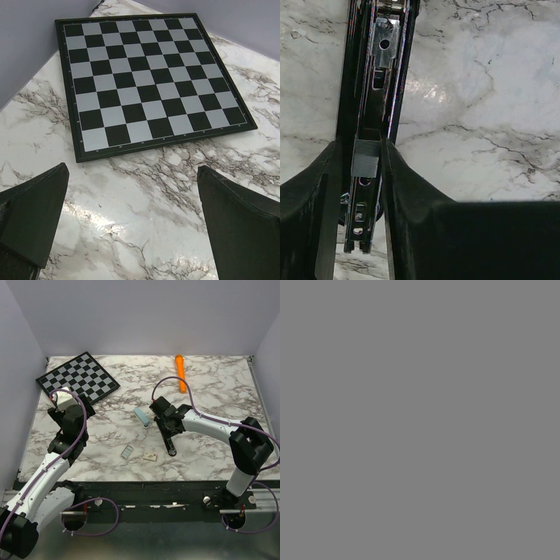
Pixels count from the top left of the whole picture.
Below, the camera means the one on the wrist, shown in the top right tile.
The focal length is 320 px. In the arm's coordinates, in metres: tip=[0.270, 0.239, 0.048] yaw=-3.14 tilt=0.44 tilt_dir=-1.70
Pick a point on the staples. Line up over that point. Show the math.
Staples: pixel (365, 159)
Where the gripper would land: (361, 144)
Gap right in the picture: about 0.002 m
Gap up in the picture: about -0.007 m
Picture right, in the arm's axes = (cos(yaw), sin(yaw)) = (cos(-3.14), sin(-3.14)) = (-1.000, -0.002)
Picture up, in the arm's axes = (-sin(yaw), cos(yaw)) = (0.002, -1.000)
Move = gap right * picture right + gap up * picture up = 0.002 * (-1.000, -0.002) + (-0.007) * (0.002, -1.000) = (-0.002, 0.007) m
Goal = tip + move = (0.270, 0.239) + (-0.002, 0.007) = (0.268, 0.246) m
Distance to move = sqrt((-0.002)^2 + 0.007^2) = 0.007 m
Lined up already (within 0.02 m)? 0.007 < 0.02, so yes
